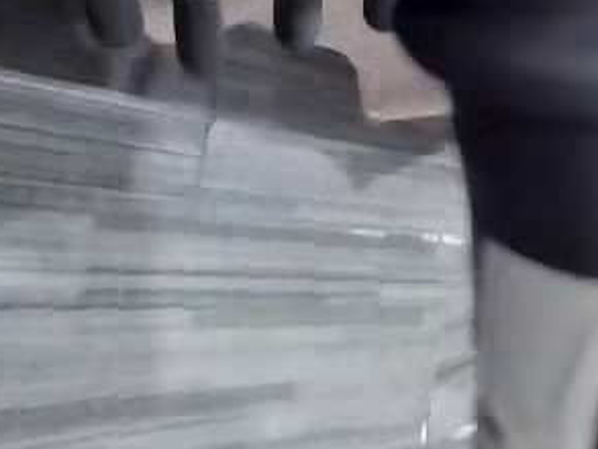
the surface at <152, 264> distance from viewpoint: 65.7 centimetres
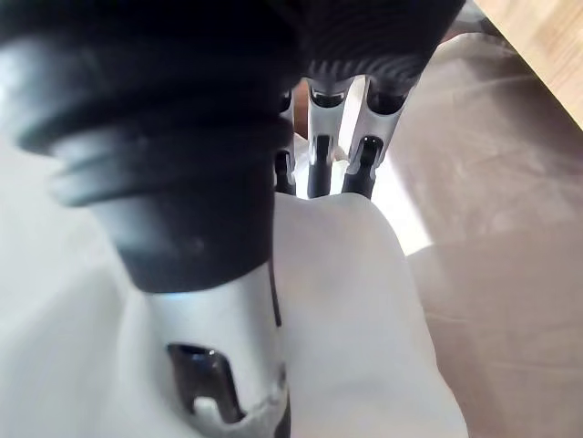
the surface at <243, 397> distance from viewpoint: 6.7 centimetres
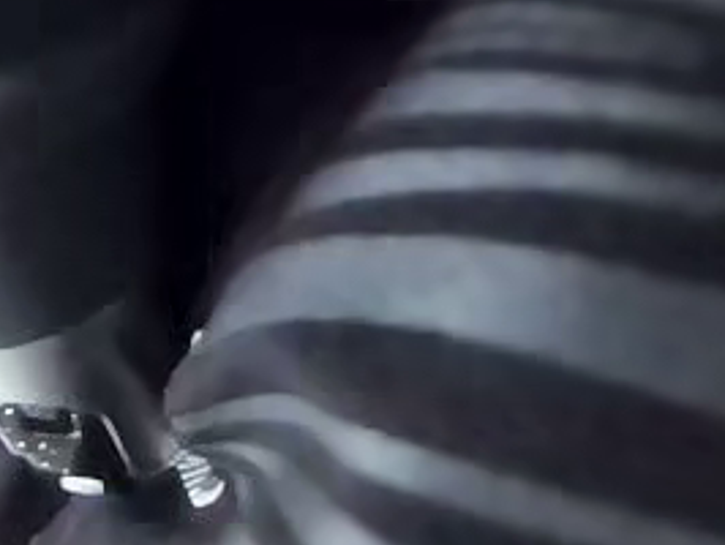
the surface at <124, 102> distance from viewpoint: 6.0 centimetres
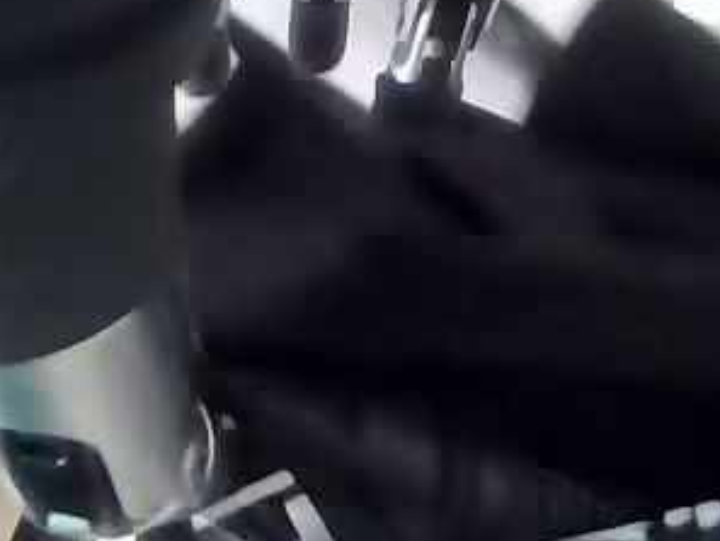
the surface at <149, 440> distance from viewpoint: 7.6 centimetres
